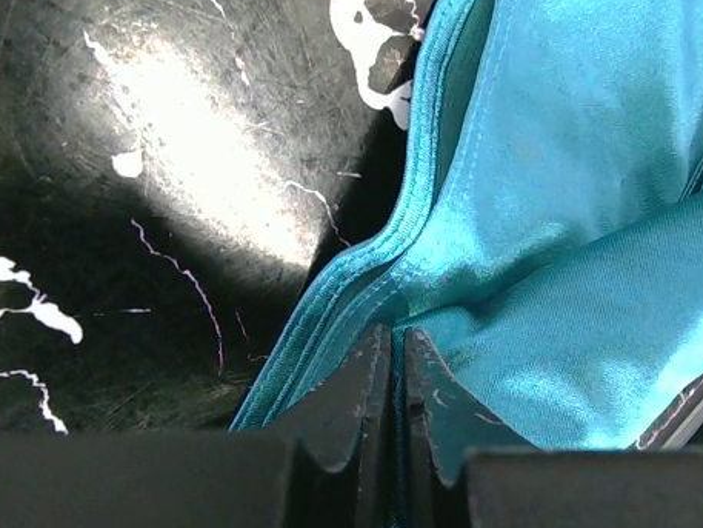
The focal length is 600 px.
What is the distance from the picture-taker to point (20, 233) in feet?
0.37

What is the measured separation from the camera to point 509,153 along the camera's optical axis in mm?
157

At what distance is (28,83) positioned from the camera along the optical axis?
0.353ft

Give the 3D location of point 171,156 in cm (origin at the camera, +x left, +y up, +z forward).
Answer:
(3.5, 2.1, 12.1)

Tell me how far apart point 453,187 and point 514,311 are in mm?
37

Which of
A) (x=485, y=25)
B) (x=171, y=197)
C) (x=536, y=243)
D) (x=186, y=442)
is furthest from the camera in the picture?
(x=536, y=243)

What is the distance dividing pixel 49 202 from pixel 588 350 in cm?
12.6

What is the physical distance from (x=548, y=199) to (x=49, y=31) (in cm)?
12.5

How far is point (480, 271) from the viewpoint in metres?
0.16

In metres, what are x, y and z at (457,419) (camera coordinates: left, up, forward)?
(-0.016, -0.023, 0.089)

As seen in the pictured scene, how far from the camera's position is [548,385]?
0.15 m

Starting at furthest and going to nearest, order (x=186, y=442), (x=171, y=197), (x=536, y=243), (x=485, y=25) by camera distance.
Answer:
(x=536, y=243)
(x=485, y=25)
(x=171, y=197)
(x=186, y=442)

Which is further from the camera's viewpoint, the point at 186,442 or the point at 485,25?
the point at 485,25

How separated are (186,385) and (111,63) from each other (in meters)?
0.07

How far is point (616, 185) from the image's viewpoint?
0.18 meters

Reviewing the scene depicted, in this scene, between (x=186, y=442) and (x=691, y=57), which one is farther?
(x=691, y=57)

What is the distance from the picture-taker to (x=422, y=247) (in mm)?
149

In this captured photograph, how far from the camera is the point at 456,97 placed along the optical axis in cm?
14.5

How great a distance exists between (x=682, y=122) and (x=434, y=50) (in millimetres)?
97

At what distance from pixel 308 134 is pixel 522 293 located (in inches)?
2.82

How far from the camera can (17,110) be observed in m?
0.11

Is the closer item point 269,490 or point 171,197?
point 269,490

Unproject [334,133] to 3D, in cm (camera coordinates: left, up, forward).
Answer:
(0.4, 2.9, 13.5)
